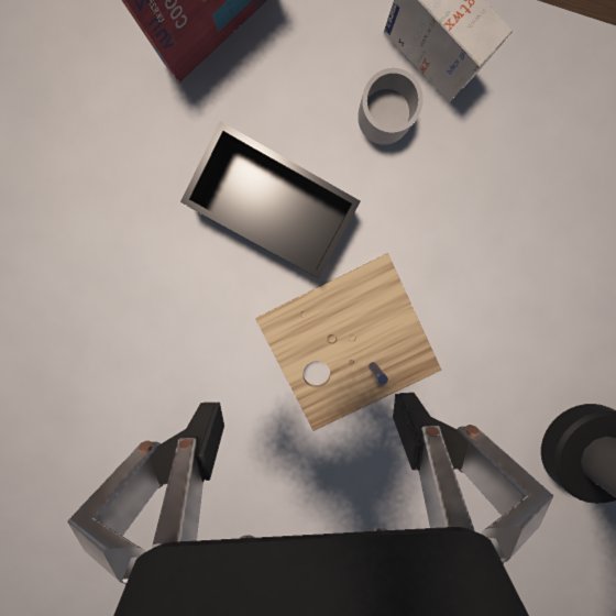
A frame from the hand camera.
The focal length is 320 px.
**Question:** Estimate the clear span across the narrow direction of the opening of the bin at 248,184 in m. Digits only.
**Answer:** 0.059

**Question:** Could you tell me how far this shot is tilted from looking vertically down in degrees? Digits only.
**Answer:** 6

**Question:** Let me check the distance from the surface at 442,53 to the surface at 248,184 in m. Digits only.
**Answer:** 0.180

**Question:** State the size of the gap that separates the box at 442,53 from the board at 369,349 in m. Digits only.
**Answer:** 0.139

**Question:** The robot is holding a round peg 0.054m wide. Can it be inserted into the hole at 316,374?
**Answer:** No

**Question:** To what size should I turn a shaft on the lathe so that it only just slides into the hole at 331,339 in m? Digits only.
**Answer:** 0.009

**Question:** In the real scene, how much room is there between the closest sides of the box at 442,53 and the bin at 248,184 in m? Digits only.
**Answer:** 0.121

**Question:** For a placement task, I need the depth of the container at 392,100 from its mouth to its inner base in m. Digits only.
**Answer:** 0.021

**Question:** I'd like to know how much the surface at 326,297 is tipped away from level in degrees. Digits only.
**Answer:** 0

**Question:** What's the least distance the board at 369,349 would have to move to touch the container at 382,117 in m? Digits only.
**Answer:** 0.094

